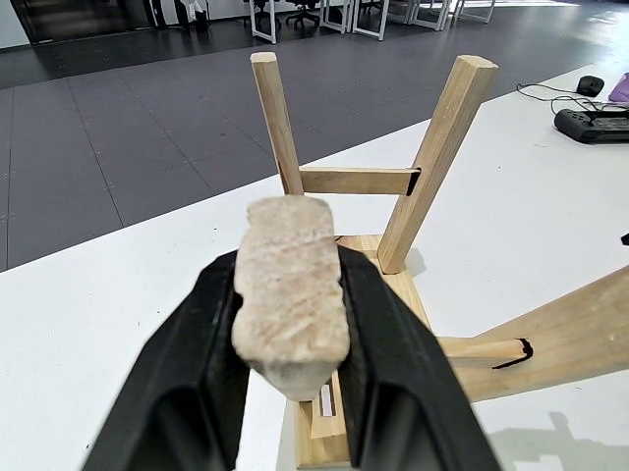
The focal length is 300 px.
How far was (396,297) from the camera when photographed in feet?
0.209

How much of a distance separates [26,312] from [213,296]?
380 millimetres

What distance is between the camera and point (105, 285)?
33.8 centimetres

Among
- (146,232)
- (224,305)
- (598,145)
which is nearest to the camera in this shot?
(224,305)

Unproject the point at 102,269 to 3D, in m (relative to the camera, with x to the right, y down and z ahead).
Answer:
(-0.245, 0.027, 0.353)

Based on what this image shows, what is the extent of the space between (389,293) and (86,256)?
0.419m

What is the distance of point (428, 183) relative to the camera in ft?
0.782

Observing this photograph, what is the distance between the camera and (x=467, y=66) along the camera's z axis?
7.31 inches

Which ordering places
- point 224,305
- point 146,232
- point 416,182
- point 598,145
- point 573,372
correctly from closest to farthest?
1. point 224,305
2. point 573,372
3. point 416,182
4. point 146,232
5. point 598,145

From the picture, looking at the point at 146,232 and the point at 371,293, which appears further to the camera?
the point at 146,232

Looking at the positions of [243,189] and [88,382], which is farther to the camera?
[243,189]

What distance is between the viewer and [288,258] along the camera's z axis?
0.224ft

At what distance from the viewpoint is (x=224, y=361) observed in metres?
0.055

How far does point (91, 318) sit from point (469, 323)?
39.2 centimetres

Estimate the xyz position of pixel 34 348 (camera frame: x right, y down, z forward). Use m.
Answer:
(-0.267, 0.099, 0.286)

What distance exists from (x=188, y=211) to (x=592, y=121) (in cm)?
83.0

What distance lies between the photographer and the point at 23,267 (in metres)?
0.351

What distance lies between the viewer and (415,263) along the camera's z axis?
0.367 meters

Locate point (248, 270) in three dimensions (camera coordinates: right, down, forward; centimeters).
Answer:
(-1.4, 0.5, 6.7)

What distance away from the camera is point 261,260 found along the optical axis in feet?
0.223

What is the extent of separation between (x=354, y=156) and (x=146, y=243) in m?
0.371

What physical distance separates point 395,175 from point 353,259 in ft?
0.613

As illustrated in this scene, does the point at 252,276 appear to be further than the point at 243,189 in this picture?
No
